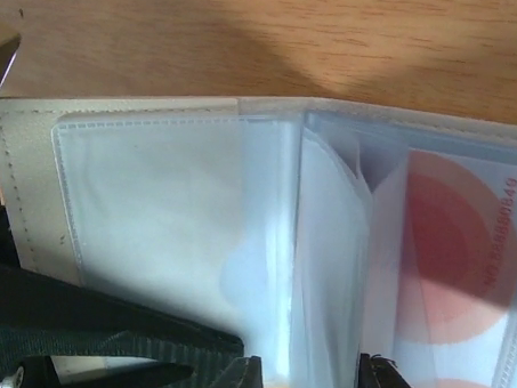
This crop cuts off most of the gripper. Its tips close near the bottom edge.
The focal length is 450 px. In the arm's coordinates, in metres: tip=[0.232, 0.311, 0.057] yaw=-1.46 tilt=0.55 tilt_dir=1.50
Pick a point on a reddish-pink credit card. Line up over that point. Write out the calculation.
Reddish-pink credit card: at (471, 207)
Going straight down, the gripper lands at: (340, 347)
Offset right in the image ≈ 0.019 m
Offset up in the image ≈ 0.030 m
Image right, in the arm's axes = (cos(yaw), sin(yaw)) = (cos(-1.46), sin(-1.46)) = (0.111, -0.994)
Image up, in the arm's axes = (-sin(yaw), cos(yaw)) = (0.994, 0.111)
Move = offset right * image right + offset up * image up = 0.019 * (0.111, -0.994) + 0.030 * (0.994, 0.111) = (0.032, -0.016) m
Goal = tip + move = (0.232, 0.311) + (0.032, -0.016) = (0.264, 0.295) m
Length of the move = sqrt(0.032^2 + (-0.016)^2) = 0.036 m
Lined up before the move (within 0.02 m)? 0.036 >= 0.02, so no
